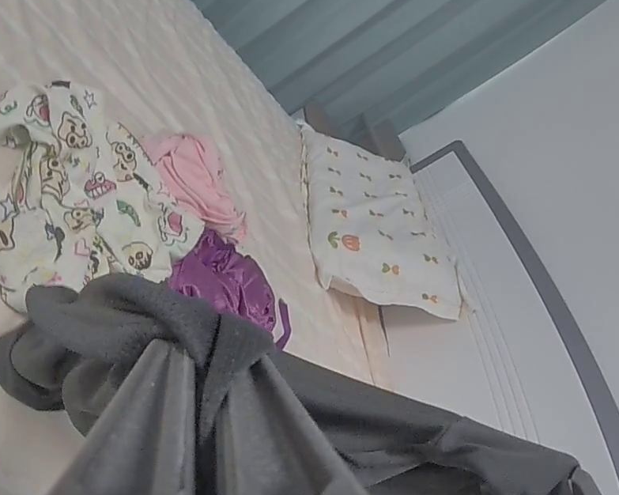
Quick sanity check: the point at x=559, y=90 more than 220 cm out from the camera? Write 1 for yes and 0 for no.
0
